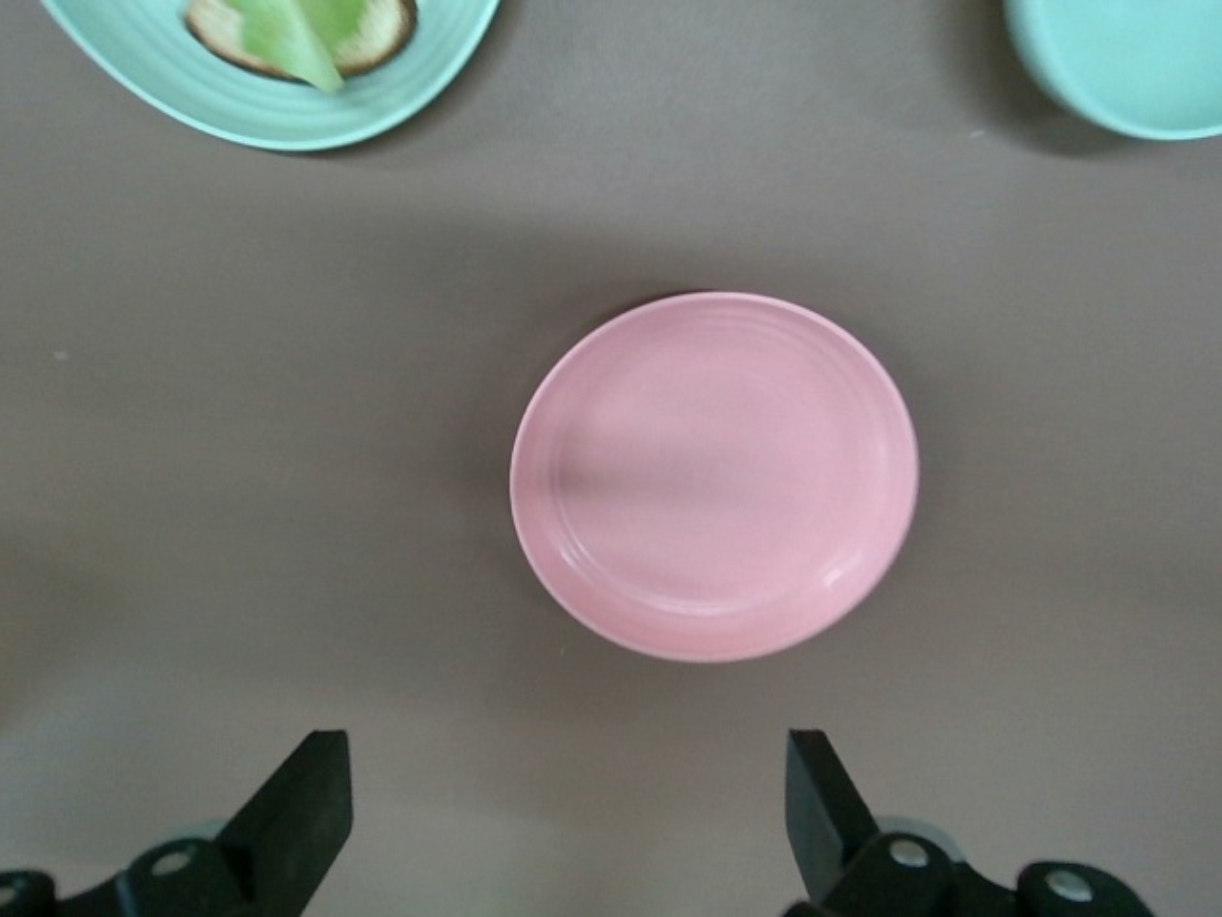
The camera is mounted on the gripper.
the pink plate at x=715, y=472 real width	7.8 in
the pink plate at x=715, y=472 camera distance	15.0 in
